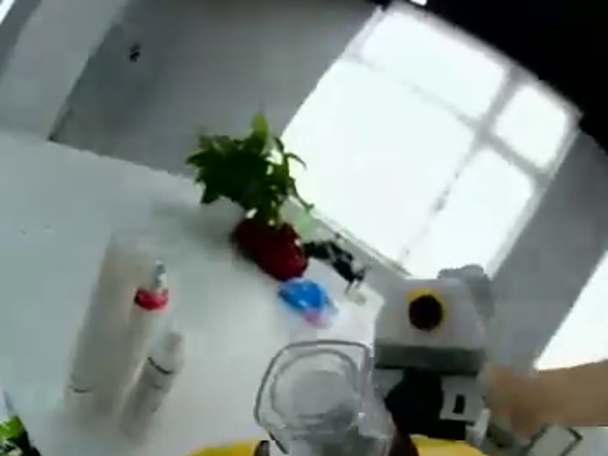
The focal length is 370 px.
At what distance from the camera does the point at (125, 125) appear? 279.2 cm
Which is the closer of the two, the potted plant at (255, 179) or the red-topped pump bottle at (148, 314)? The red-topped pump bottle
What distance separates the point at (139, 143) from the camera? 275.9 cm
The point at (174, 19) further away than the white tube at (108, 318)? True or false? True
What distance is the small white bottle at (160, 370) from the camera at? 29.1 cm
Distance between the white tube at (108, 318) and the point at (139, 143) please 288.2 cm
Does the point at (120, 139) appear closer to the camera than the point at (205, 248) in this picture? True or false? False
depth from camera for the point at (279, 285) 103.2 cm
